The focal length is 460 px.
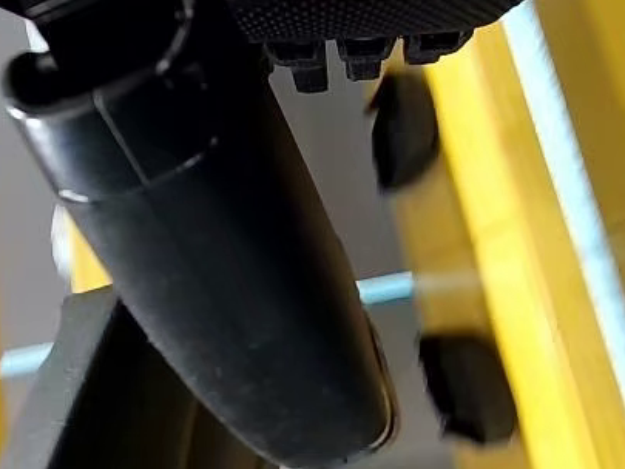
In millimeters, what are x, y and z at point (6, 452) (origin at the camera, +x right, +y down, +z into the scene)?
(-62, 44, 98)

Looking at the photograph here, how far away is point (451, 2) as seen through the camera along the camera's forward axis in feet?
0.191

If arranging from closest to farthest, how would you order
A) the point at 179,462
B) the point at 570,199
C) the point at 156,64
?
1. the point at 156,64
2. the point at 179,462
3. the point at 570,199

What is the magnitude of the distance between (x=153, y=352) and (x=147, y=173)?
0.222 feet

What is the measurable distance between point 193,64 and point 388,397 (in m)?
0.075

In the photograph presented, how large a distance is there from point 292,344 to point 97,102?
0.041 meters

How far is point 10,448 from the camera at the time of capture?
9.8cm

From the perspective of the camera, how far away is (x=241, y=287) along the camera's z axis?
6.2 centimetres

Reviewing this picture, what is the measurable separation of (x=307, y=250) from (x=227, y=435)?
8.6 cm

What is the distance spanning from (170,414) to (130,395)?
11mm

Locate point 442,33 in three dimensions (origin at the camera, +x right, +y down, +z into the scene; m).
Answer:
(0.021, -0.033, 0.074)

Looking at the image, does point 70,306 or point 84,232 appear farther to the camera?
point 70,306

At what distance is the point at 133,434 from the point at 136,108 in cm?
8.0

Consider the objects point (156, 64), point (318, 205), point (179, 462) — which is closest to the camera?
point (156, 64)

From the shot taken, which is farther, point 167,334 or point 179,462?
point 179,462

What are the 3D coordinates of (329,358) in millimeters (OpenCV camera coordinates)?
(3, 19, 74)

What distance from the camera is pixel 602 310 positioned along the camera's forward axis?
0.631 ft

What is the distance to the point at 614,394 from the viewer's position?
19.0cm

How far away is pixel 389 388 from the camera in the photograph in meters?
0.097

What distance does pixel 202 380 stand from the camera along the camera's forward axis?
7.1 centimetres

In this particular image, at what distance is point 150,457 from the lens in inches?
4.14

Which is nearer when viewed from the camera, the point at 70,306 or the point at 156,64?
the point at 156,64

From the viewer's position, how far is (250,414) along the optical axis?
2.99 inches
